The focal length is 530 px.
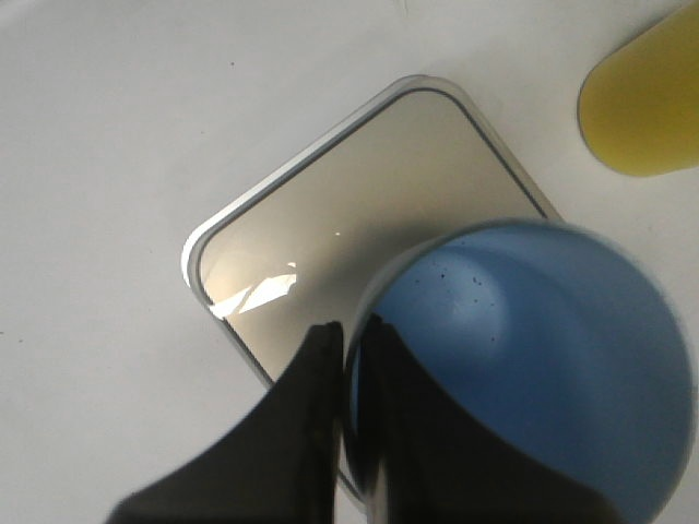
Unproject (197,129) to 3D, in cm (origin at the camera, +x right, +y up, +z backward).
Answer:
(-7.2, 5.1, -25.2)

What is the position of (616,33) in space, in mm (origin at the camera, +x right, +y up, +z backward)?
(131, 101, -266)

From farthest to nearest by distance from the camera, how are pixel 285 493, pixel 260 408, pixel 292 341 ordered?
1. pixel 292 341
2. pixel 260 408
3. pixel 285 493

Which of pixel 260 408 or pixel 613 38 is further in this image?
pixel 613 38

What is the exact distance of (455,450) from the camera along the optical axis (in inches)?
2.78

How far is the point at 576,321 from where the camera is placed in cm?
16.3

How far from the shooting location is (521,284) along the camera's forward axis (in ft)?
0.58

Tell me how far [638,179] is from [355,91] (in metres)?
0.14

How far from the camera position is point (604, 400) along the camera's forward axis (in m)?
0.15

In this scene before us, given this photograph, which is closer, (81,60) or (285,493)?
(285,493)

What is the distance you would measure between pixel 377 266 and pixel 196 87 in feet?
0.40

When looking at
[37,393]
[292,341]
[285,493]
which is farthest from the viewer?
[37,393]

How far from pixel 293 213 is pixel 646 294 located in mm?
127

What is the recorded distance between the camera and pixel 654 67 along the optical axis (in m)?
0.20

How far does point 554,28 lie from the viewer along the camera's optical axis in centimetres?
26.4

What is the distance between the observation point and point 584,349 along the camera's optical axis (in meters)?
0.16

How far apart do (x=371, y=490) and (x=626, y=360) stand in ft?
0.31

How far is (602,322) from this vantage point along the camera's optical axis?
156mm

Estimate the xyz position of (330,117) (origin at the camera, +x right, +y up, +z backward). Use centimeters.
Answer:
(-1.0, 5.7, -25.5)

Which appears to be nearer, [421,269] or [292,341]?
[421,269]

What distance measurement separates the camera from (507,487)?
62mm

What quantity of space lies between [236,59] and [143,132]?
5.5 centimetres

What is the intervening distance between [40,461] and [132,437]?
0.04m
